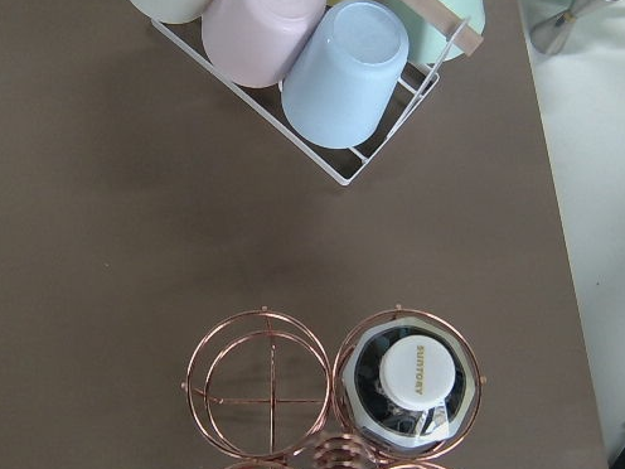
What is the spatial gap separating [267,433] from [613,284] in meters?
0.39

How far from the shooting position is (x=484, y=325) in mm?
505

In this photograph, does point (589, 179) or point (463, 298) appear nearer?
point (463, 298)

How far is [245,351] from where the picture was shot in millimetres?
480

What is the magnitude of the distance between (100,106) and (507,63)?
0.37 metres

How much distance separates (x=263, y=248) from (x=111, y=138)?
6.37 inches

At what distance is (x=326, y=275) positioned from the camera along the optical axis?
0.50 metres

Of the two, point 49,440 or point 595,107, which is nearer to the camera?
point 49,440

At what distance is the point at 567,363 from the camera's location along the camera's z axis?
1.659 ft

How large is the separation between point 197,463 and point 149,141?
270mm

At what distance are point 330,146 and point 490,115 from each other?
0.21 metres

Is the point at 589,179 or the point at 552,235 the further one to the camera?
the point at 589,179

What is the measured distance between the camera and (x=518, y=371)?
0.50 metres

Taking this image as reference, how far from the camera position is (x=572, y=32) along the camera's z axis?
67.0 centimetres

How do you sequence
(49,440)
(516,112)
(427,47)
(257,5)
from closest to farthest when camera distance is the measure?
(257,5)
(427,47)
(49,440)
(516,112)

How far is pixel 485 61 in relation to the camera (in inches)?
21.60

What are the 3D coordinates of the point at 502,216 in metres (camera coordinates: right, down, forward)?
(0.168, -0.016, 0.525)

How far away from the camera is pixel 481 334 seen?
1.652 ft

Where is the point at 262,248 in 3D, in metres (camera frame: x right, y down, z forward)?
(-0.042, 0.012, 0.497)

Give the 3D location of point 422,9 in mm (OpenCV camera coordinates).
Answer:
(62, -127, 337)

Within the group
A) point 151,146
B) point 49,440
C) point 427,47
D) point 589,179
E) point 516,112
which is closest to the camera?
point 427,47

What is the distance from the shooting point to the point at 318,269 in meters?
0.50

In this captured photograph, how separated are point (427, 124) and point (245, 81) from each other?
205mm
